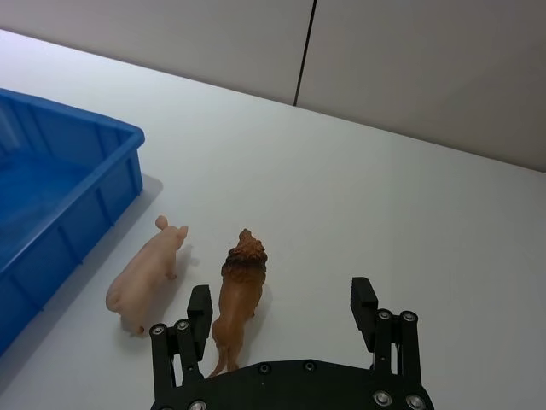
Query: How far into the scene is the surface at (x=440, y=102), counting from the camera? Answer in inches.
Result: 19.0
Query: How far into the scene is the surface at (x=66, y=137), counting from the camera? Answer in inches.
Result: 14.1
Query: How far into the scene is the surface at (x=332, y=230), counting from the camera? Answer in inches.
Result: 14.6
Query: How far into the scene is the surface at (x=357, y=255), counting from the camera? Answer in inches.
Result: 13.8
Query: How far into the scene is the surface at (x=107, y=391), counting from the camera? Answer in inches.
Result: 9.3
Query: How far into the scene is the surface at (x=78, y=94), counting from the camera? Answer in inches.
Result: 19.5
